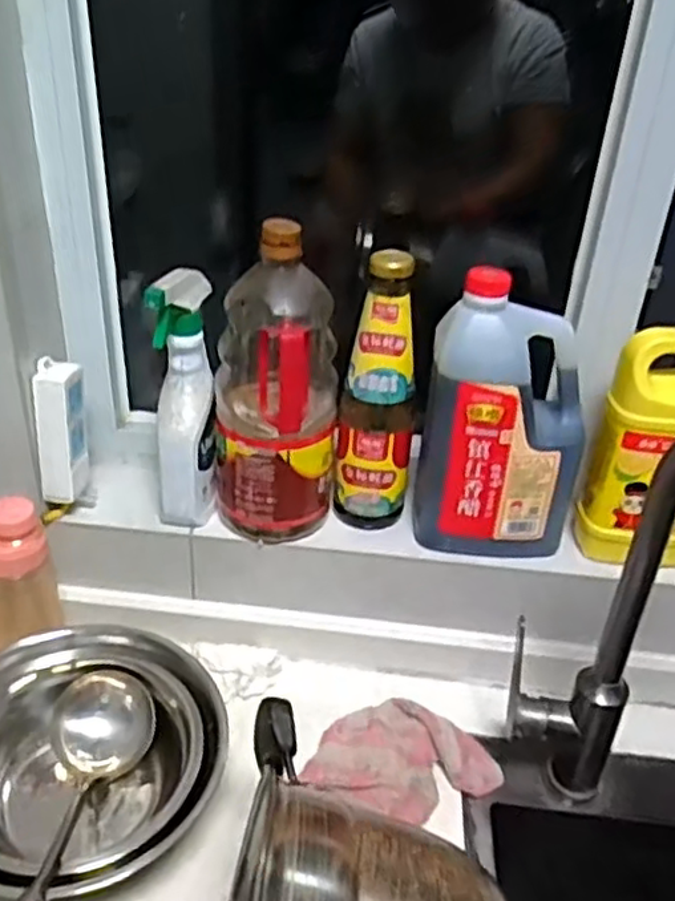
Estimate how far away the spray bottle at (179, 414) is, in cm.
74.8
